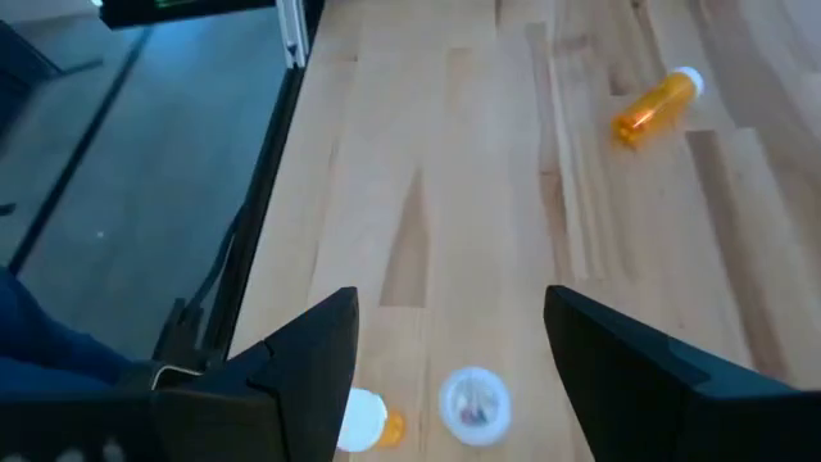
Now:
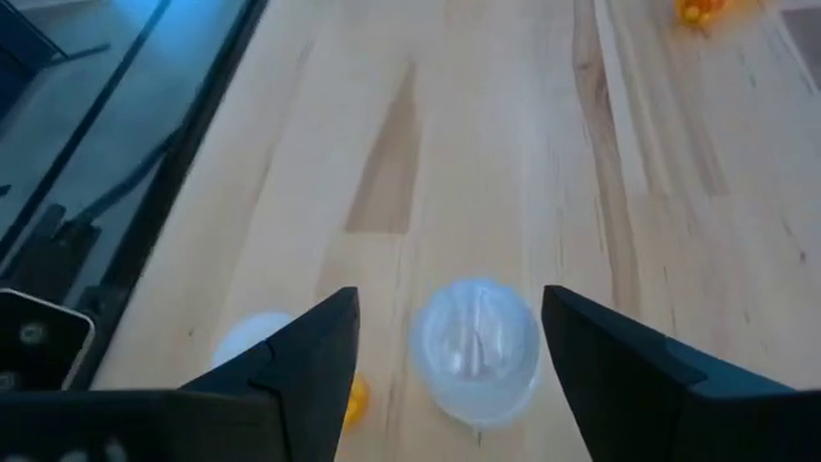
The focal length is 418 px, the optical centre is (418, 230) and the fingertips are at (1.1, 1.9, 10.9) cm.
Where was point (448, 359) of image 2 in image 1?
[462, 416]
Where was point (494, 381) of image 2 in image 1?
[489, 428]
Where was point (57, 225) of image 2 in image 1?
[180, 311]
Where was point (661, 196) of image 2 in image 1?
[597, 280]
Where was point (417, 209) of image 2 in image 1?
[430, 289]
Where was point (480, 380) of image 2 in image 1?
[481, 426]
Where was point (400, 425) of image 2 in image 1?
[427, 445]
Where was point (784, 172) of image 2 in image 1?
[677, 263]
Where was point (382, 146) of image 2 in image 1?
[402, 237]
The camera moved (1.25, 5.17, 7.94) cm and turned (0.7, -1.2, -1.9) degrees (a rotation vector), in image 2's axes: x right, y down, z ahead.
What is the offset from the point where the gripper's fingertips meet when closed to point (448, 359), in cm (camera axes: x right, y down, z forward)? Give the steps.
Match in image 1: (462, 416)
Lens distortion: small
Without the rotation = (462, 416) rotated by (-0.7, 1.2, 1.9) degrees = (465, 424)
Parallax in y = 424 - 359 = 65 px
Pixels from centre = 424 - 230 = 194 px
Depth = (focal length * move down - pixels from centre * move ahead) / parallax = (418 * 5.17 - 194 * 7.94) / 65 = (2161.06 - 1540.36) / 65 = 620.7 / 65 = 9.5 cm
Right of the camera = (x - centre x) * depth / focal length = (448 - 418) * 9.5 / 418 = 0.7 cm
Down from the camera = (y - centre y) * depth / focal length = (359 - 230) * 9.5 / 418 = 2.9 cm
From the fingertips = (right, down, depth) - fingertips = (0.7, 2.9, 9.5) - (1.1, 1.9, 10.9) = (-0.4, 1.0, -1.4) cm
Would the fingertips close on that exact spot? yes
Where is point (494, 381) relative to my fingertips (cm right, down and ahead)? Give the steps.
Match in image 1: (489, 428)
Lens distortion: small
Without the rotation = (489, 428) rotated by (-0.7, 1.2, 1.9) degrees = (492, 437)
Parallax in y = 437 - 381 = 56 px
Pixels from centre = 437 - 230 = 207 px
Depth = (focal length * move down - pixels from centre * move ahead) / parallax = (418 * 5.17 - 207 * 7.94) / 56 = (2161.06 - 1643.58) / 56 = 517.48 / 56 = 9.2 cm
Right of the camera = (x - centre x) * depth / focal length = (494 - 418) * 9.2 / 418 = 1.7 cm
Down from the camera = (y - centre y) * depth / focal length = (381 - 230) * 9.2 / 418 = 3.3 cm
From the fingertips = (right, down, depth) - fingertips = (1.7, 3.3, 9.2) - (1.1, 1.9, 10.9) = (0.6, 1.4, -1.7) cm
Would the fingertips close on that exact spot? yes
